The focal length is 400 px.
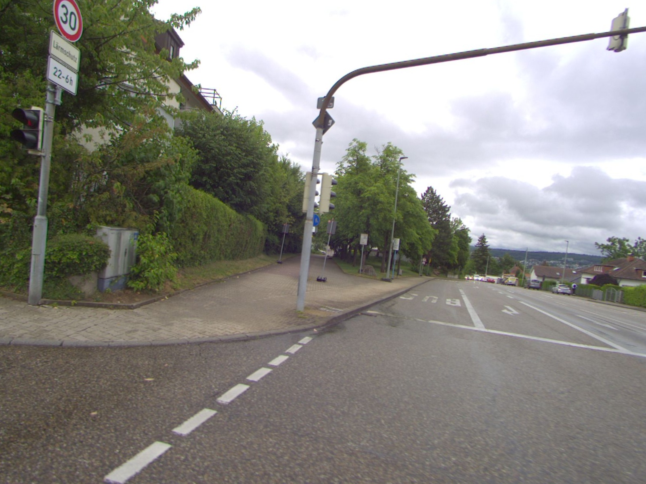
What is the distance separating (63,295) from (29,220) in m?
1.43

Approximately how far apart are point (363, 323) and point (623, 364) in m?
5.22

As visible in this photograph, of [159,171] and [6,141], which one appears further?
[159,171]

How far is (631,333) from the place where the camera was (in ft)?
46.6

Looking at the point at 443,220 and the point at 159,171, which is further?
the point at 443,220

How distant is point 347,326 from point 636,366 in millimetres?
5818

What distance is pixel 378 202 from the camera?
28771 millimetres

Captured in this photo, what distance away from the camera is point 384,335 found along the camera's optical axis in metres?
8.11

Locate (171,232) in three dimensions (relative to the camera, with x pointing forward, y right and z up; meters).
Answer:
(9.43, -3.65, 0.21)

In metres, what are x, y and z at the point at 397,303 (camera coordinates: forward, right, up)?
(16.04, 2.95, -2.36)

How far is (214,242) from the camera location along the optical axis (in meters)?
14.3

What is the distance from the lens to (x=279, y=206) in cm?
2888

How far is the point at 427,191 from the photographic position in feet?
237

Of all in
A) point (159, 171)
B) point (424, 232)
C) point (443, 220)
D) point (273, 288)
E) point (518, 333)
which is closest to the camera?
point (159, 171)

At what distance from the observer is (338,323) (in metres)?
8.84

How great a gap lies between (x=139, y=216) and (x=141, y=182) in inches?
65.5

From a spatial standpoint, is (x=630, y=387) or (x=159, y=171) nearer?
(x=630, y=387)

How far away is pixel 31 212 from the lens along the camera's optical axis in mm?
6677

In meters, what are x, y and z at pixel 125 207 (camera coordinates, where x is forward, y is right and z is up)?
(7.67, -3.89, 0.65)

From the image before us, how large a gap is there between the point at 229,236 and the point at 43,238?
36.7 feet

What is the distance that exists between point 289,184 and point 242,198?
1688 centimetres

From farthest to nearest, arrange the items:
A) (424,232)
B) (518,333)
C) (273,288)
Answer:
(424,232)
(273,288)
(518,333)

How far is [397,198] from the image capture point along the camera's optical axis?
3004 centimetres
